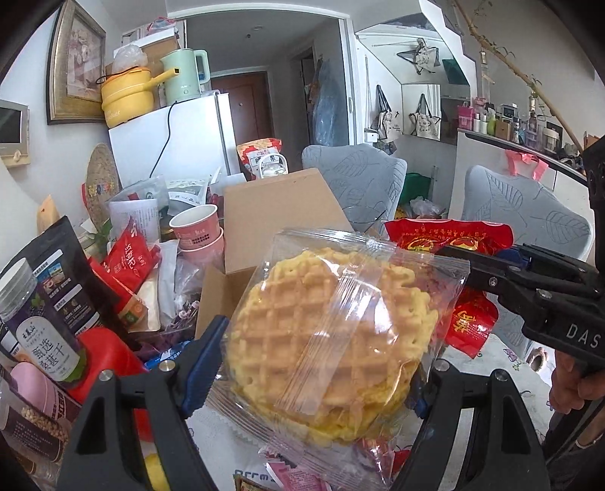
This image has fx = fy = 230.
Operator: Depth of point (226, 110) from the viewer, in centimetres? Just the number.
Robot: 74
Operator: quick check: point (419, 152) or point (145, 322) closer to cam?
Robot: point (145, 322)
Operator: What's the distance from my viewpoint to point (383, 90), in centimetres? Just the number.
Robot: 157
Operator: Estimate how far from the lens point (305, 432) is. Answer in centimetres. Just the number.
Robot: 6
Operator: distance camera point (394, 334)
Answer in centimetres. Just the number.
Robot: 7
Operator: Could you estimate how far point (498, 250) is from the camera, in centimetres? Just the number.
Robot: 11
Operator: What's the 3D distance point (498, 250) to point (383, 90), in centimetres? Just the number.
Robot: 214
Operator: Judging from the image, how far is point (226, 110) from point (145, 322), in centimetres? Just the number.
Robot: 81
